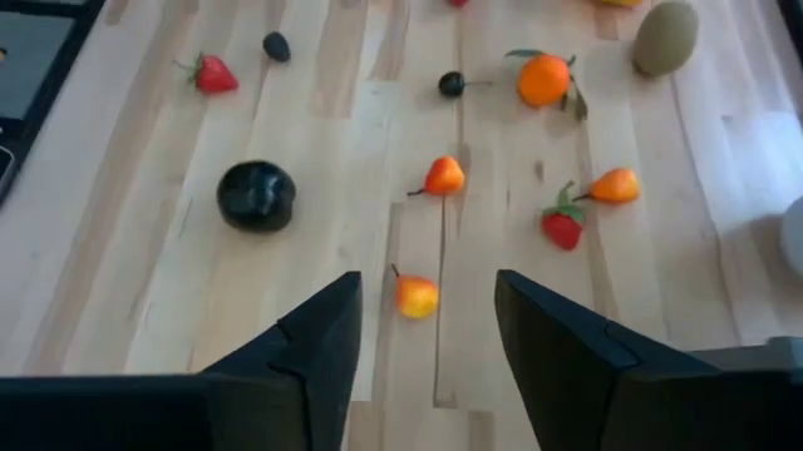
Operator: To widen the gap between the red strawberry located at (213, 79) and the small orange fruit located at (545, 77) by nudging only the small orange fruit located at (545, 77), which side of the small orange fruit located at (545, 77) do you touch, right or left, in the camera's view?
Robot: Left.
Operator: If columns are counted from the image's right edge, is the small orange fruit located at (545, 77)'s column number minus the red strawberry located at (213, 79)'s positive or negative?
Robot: Negative.
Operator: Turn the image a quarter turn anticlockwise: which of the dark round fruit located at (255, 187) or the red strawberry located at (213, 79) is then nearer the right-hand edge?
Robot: The dark round fruit.
